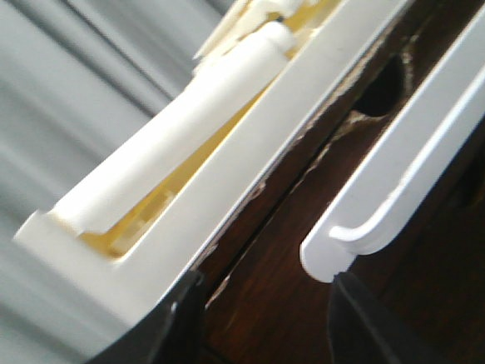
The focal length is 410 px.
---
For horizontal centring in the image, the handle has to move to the left.
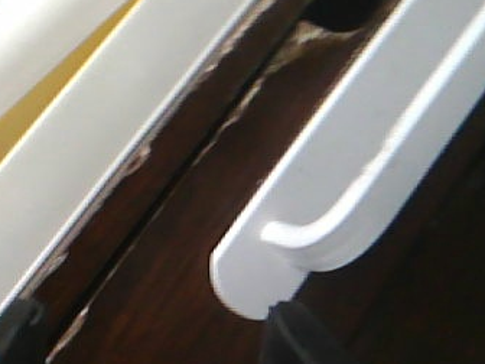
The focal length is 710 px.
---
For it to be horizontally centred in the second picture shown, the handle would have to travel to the left.
